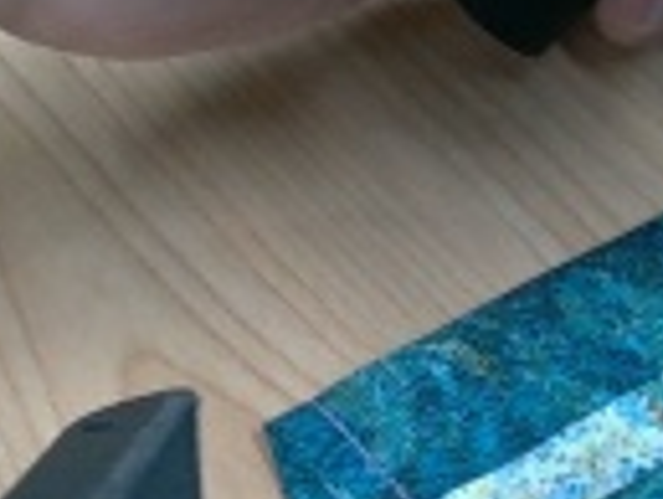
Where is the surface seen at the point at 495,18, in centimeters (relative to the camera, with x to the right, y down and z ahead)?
(2.3, -3.1, 15.5)

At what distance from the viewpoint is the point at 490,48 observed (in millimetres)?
172

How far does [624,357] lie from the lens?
5.17 inches

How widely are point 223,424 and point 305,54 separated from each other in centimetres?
6.4

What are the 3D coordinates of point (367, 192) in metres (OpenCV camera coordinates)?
(0.005, -0.007, 0.156)

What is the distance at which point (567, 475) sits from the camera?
0.122 m

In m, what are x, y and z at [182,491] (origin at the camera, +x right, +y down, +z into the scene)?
(-0.012, 0.020, 0.091)

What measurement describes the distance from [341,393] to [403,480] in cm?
1.4

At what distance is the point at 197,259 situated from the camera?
15.1cm

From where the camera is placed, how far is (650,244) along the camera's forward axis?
5.59 inches

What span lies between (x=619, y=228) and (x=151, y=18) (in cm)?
6.5

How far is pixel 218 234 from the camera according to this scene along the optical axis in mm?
153

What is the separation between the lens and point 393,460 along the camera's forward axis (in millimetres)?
124

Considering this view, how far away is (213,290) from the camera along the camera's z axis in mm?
147

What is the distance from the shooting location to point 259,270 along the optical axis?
0.488 ft

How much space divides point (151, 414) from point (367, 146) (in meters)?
0.079
